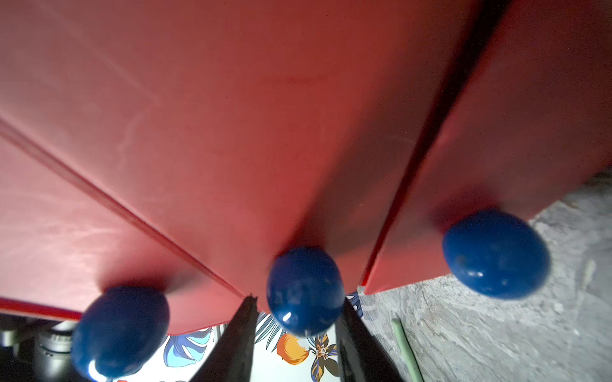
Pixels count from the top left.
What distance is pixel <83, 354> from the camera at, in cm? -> That's 7.2 centimetres.
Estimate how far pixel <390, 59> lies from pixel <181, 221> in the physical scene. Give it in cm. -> It's about 6.4 centimetres.
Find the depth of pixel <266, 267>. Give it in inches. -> The camera is 3.7 inches from pixel <266, 267>.
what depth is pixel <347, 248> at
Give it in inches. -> The camera is 3.6 inches from pixel <347, 248>.
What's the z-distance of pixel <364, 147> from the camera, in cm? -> 5.2 centimetres, roughly.
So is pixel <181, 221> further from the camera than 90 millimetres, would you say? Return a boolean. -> False
